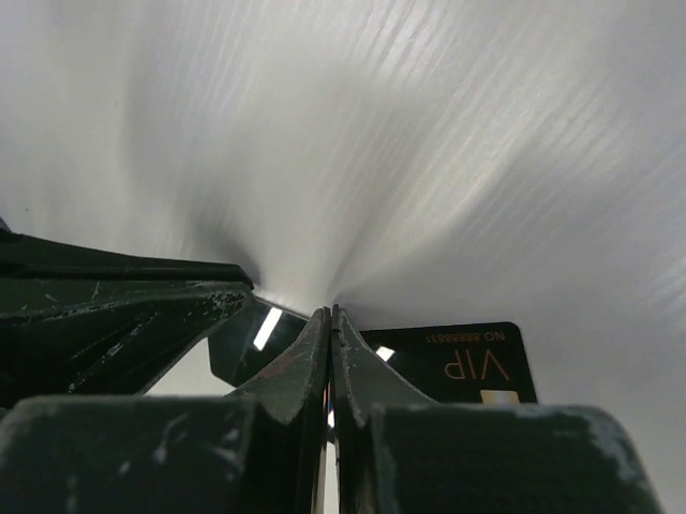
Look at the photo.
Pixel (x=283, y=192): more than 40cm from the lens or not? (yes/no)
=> no
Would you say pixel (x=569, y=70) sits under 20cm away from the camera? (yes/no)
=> yes
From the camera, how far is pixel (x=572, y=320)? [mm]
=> About 106mm.
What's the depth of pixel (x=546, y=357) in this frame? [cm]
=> Approximately 11.2cm.
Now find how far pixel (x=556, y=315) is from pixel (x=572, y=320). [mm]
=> Around 4mm, point to point.
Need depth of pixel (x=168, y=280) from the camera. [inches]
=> I'd estimate 5.9in.
